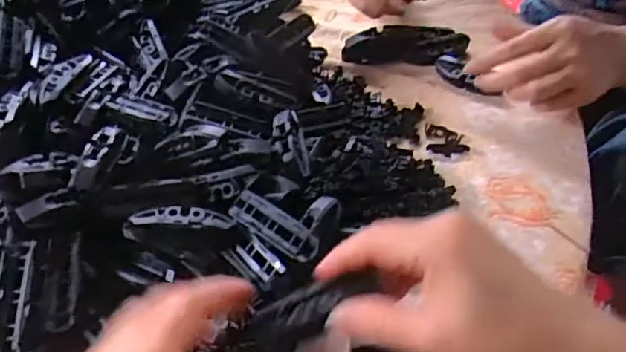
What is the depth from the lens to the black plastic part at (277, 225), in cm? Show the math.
Opposite edges: (234, 203), (315, 254)
Real size across the line of sight: about 6.4 cm
Apparent size = sqrt((315 - 234)^2 + (254 - 203)^2) = 96 px
Focal length: about 550 px
Depth = focal length * real size / apparent size = 550 * 6.4 / 96 = 36.7 cm
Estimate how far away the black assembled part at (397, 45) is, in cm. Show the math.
Opposite edges: (344, 44), (469, 44)
Real size across the line of sight: about 12.7 cm
Apparent size = 469 - 344 = 125 px
Depth = focal length * real size / apparent size = 550 * 12.7 / 125 = 55.9 cm
